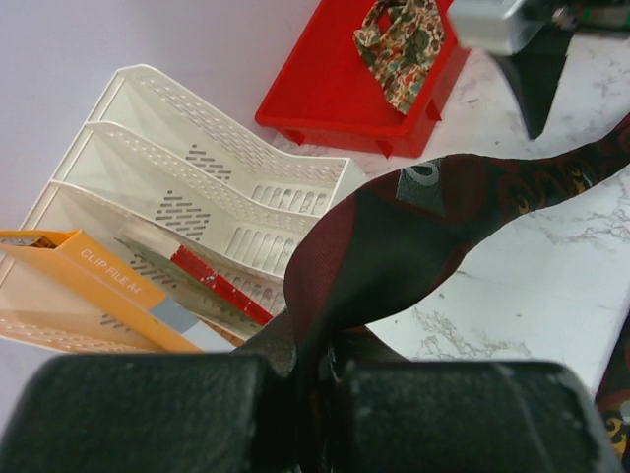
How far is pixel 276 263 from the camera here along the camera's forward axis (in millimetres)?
577

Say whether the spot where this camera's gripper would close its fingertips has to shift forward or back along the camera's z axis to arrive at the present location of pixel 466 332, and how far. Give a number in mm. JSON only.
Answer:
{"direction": "forward", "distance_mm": 250}

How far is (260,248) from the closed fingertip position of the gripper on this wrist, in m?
0.468

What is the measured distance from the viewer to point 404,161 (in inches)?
20.93

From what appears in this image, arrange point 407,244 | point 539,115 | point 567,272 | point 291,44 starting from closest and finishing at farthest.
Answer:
1. point 407,244
2. point 539,115
3. point 567,272
4. point 291,44

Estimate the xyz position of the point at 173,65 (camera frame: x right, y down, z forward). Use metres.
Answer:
(-0.207, -0.243, 0.540)

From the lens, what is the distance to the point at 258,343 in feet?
0.280

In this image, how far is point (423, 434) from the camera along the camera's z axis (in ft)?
0.099

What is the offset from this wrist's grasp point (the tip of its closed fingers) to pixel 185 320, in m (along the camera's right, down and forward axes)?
(-0.116, 0.053, 0.186)

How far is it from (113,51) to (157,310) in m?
0.359

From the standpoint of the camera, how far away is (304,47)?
2.186 ft

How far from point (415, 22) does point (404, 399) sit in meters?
0.660

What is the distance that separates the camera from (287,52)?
69.2cm

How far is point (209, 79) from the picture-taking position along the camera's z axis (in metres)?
0.586

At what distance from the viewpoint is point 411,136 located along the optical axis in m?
0.482

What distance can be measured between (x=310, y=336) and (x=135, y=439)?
60 millimetres

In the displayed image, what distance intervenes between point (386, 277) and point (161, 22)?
56.8 cm

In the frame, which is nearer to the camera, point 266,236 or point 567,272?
point 567,272

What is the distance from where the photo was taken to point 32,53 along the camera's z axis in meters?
0.420

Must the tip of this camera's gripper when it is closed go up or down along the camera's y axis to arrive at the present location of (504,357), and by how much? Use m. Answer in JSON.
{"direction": "down", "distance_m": 0.097}

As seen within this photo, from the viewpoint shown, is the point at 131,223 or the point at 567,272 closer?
the point at 567,272

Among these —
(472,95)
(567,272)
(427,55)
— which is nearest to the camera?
(567,272)

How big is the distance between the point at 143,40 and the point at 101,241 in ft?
0.881

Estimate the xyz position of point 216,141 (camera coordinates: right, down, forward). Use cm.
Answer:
(-16.2, -14.9, 59.7)

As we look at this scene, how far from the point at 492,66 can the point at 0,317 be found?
666mm

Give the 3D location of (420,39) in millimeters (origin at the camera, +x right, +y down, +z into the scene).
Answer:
(150, -296, 573)

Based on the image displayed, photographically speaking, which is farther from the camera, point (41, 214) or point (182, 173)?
point (182, 173)
